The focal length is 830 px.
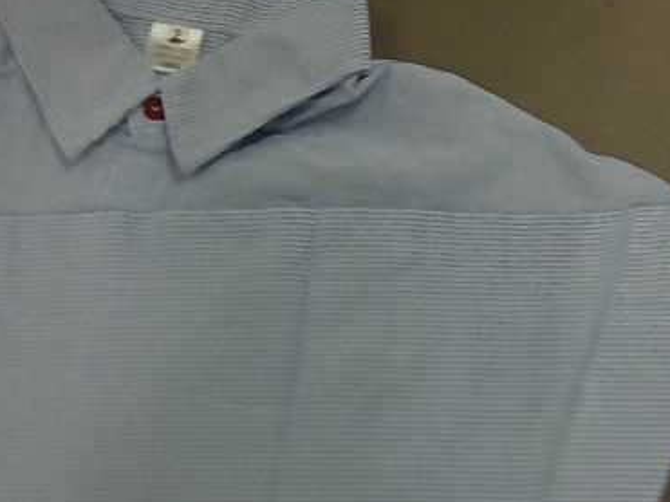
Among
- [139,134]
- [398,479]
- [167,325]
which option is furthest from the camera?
[139,134]

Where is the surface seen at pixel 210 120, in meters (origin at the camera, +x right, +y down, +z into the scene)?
(-0.058, -0.061, 0.402)

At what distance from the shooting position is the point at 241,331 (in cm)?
37.5

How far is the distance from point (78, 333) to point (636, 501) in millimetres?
251

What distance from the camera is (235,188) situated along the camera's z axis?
0.393m

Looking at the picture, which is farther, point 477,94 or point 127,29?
point 127,29

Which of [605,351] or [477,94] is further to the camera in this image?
[477,94]

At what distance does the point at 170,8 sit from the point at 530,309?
228mm

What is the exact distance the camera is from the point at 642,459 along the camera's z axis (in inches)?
13.39

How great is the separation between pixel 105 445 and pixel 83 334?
50mm

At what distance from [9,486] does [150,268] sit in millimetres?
108

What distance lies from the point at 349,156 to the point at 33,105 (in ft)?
0.503

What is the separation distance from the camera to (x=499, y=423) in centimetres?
35.1

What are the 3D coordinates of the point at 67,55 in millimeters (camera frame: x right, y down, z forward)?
(-127, -94, 419)

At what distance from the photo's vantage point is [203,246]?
38.8 centimetres

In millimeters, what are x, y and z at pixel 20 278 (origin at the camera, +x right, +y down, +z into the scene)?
(-140, 13, 393)

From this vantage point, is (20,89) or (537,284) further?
(20,89)

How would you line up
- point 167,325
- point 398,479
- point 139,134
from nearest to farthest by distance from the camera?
point 398,479, point 167,325, point 139,134

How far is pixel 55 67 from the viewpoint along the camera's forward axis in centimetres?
41.8

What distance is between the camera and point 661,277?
35.9cm

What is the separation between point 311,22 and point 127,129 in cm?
10.0

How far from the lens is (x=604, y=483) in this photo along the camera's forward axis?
33.9 cm

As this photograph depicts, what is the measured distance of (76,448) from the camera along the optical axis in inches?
14.50
